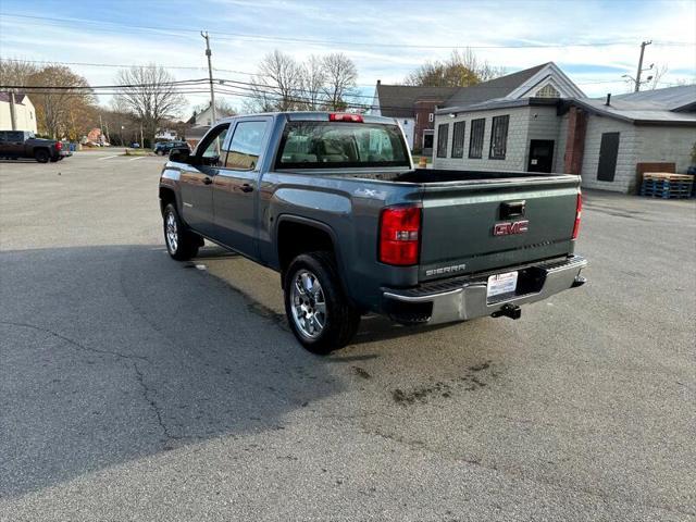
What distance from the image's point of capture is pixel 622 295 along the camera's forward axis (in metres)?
6.01

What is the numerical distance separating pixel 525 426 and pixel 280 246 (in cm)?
248

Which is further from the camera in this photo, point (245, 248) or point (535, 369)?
point (245, 248)

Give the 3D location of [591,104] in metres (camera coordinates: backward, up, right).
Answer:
(-20.58, 6.12, 9.54)

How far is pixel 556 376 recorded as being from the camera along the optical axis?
388 centimetres

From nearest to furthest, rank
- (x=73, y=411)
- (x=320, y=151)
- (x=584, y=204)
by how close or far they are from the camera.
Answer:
(x=73, y=411), (x=320, y=151), (x=584, y=204)

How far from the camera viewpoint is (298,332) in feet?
14.3

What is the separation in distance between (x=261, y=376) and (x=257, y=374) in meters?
0.05

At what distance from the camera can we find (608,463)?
9.29 feet

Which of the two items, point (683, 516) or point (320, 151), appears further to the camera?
point (320, 151)

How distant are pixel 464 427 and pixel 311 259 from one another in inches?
65.8

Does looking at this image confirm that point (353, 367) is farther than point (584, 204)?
No

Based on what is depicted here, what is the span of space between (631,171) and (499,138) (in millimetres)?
7446

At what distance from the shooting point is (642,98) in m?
26.2

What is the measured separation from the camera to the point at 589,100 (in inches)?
894

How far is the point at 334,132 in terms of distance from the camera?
5.15m

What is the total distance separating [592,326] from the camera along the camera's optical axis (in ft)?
16.2

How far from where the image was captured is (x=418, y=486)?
8.65 feet

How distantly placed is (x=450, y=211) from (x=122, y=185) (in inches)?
757

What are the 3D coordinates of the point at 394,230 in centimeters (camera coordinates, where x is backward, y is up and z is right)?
(-329, 19, 29)

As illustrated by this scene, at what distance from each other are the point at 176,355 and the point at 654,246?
8.38 meters

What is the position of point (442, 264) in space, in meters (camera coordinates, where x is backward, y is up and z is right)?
(-3.48, -0.03, 0.62)

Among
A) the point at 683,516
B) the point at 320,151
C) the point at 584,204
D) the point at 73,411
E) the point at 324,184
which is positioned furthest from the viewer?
the point at 584,204
